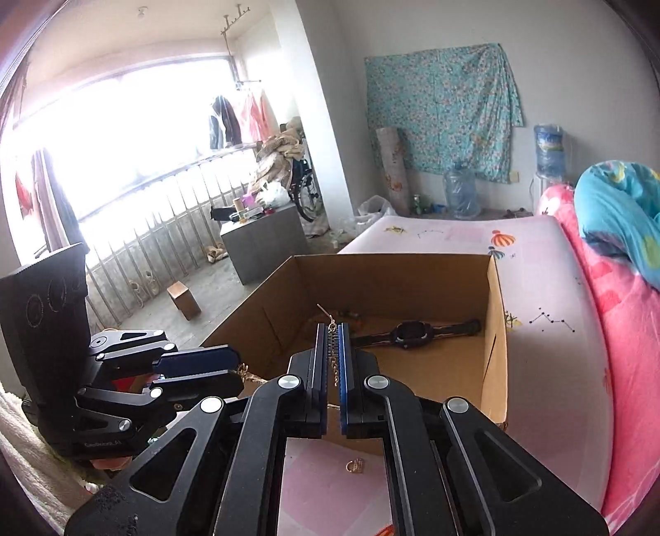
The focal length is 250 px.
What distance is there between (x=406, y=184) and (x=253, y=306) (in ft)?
6.569

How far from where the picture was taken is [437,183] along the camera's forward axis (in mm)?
1963

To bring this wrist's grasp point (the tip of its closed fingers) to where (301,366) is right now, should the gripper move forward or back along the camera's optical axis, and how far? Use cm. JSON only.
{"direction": "back", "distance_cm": 4.5}

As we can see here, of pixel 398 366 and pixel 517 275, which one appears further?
pixel 517 275

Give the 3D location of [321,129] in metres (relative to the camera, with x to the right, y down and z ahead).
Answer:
(-0.116, -1.061, 1.689)

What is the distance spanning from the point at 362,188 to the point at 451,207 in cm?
74.4

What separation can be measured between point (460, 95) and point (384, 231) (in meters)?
1.671

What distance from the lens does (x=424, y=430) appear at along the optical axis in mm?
54

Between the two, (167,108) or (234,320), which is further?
(167,108)

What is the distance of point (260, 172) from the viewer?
1.989 meters

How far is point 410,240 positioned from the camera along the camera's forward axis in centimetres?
60.0

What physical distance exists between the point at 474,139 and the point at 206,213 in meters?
2.564

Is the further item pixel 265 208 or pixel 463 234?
pixel 265 208

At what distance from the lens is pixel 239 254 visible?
61.75 inches

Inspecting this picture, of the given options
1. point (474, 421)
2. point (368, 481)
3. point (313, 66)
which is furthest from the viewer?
point (313, 66)

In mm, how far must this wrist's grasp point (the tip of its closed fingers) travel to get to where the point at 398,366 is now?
203

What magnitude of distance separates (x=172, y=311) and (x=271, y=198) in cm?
114.5

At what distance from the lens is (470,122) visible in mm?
1523

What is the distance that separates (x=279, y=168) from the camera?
6.470ft

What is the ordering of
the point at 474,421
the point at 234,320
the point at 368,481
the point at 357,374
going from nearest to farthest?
1. the point at 474,421
2. the point at 357,374
3. the point at 368,481
4. the point at 234,320

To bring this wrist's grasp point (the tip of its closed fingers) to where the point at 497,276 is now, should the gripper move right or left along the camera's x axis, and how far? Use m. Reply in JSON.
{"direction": "right", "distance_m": 0.158}

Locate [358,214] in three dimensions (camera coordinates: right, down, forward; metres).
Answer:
(0.171, -0.450, 1.974)

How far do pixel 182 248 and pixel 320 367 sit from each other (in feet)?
8.486

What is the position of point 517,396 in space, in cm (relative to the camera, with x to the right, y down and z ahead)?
(19.1, 13.3, 19.3)

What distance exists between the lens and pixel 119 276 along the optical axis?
1.675 meters

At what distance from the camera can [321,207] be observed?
88.94 inches

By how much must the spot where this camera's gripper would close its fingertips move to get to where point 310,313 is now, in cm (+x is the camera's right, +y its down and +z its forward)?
(-4.5, 3.4, 29.4)
